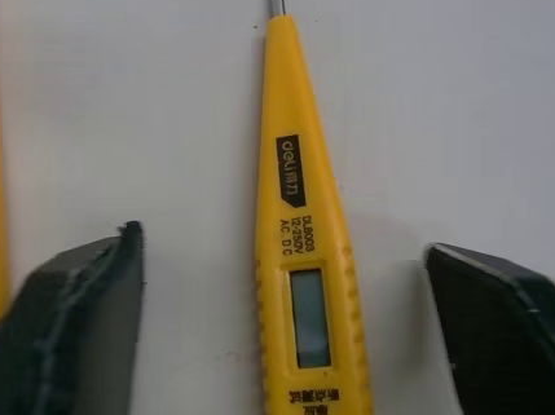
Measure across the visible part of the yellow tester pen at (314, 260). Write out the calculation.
Real span ≈ 1.7 cm
Endpoints: (256, 266), (350, 257)
Span in the image = √((350 − 256)² + (266 − 257)²) = 94 px
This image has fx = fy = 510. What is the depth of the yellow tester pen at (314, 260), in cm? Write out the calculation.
Distance from the camera = focal length × real span ÷ span in the image = 510 × 1.7 ÷ 94 = 9.2 cm
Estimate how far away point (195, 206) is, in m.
0.107
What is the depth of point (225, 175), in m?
0.108
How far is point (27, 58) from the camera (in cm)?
11.8
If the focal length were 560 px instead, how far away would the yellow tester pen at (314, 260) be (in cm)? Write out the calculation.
Distance from the camera = focal length × real span ÷ span in the image = 560 × 1.7 ÷ 94 = 10.1 cm
